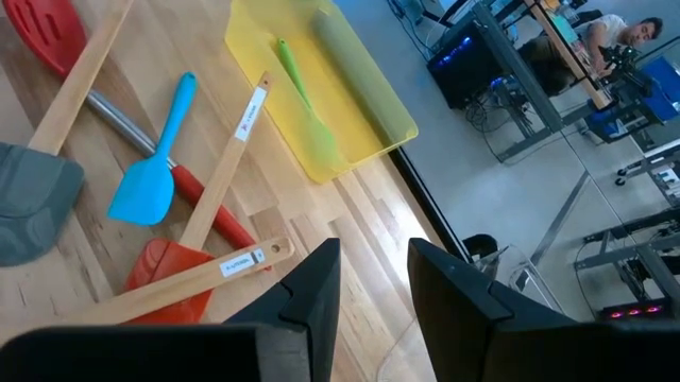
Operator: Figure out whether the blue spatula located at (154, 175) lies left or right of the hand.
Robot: Hmm, left.
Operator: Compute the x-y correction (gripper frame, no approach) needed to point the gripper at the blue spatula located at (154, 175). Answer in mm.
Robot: Go 172 mm left and 33 mm down.
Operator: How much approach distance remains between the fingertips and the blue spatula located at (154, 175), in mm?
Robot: 177 mm more.
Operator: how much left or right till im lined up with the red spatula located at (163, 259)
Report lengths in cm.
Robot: Close to 15.9 cm left.
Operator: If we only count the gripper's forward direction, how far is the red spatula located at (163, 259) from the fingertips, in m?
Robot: Approx. 0.143 m.
